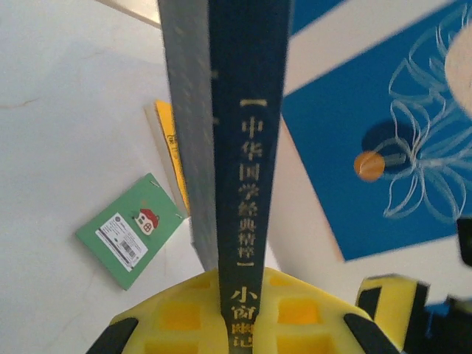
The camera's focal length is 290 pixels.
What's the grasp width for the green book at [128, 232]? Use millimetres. My estimate is 89 millimetres.
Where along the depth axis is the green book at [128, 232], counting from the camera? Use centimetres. Approximately 36.9 centimetres.
